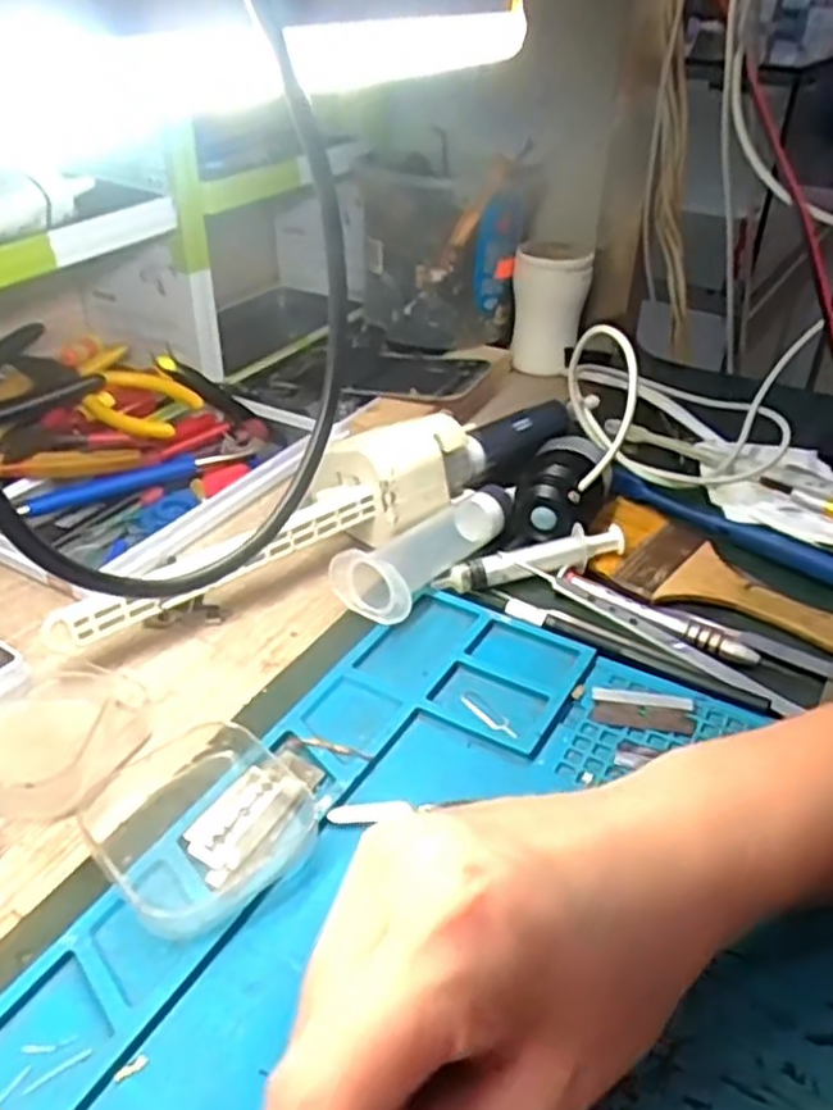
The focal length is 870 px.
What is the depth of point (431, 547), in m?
0.394
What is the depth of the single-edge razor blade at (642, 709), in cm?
34.2
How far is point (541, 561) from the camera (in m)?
0.403
